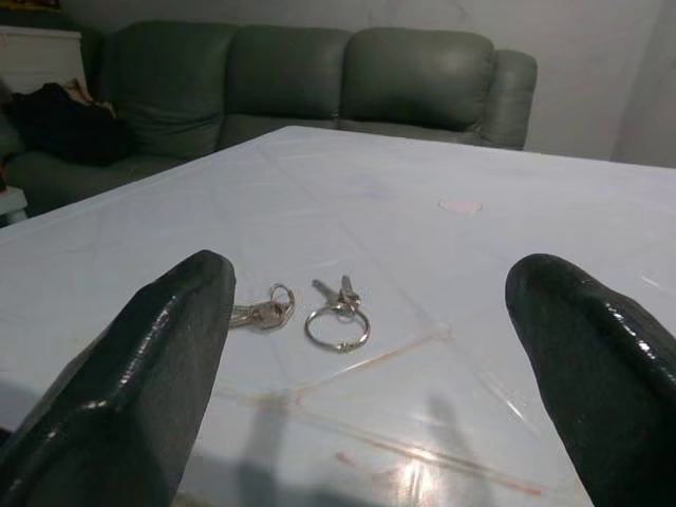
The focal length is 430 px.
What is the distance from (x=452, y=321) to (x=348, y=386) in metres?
0.096

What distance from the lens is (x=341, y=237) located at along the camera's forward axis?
1.335 feet

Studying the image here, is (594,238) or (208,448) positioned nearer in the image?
(208,448)

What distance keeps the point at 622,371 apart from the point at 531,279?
1.21 inches

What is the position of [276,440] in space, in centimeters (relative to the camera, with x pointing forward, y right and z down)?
(19.6, -2.7, 8.8)

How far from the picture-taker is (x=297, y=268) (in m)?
0.341

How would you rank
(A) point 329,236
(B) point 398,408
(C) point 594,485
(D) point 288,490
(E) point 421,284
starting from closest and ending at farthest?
(C) point 594,485
(D) point 288,490
(B) point 398,408
(E) point 421,284
(A) point 329,236

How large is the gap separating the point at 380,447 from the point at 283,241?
0.747 feet

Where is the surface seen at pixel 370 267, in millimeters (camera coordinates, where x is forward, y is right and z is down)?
(352, 29, 16)

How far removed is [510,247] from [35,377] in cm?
37.8

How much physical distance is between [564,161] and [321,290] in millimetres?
707

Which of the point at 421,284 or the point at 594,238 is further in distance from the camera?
the point at 594,238

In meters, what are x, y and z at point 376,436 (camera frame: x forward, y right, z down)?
(0.201, 0.019, 0.088)

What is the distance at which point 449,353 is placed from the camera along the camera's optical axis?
0.258 meters

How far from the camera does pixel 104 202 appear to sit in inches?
17.72

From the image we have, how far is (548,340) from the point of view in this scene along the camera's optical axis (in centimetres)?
8.5

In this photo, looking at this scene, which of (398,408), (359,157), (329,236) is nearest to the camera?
(398,408)

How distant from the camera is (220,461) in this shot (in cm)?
18.6

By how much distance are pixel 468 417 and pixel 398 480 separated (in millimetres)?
53

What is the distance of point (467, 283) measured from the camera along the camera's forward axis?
1.110ft

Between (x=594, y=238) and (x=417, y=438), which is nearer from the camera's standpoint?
(x=417, y=438)

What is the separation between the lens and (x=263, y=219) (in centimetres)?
43.7

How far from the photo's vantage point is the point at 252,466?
18.4 cm
